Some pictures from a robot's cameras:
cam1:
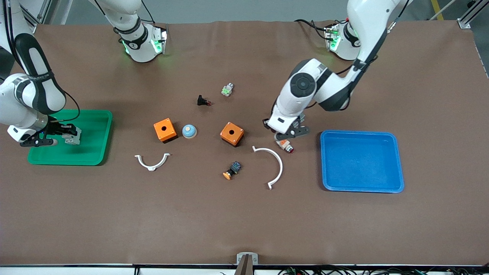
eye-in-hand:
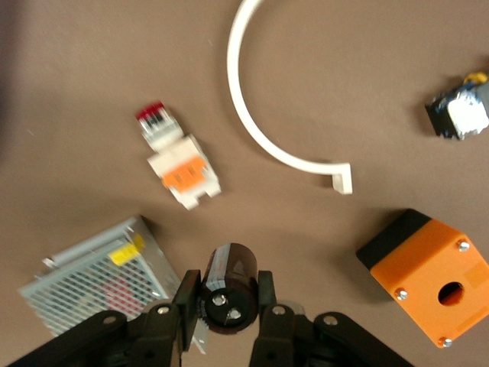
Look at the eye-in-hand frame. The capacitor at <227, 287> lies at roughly 13.5 centimetres from the camera.
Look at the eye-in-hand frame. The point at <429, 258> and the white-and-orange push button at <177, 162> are 20.3 centimetres apart.
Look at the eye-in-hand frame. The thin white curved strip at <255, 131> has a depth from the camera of 22.7 centimetres.
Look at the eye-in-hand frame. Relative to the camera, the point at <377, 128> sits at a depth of 25.5 centimetres.
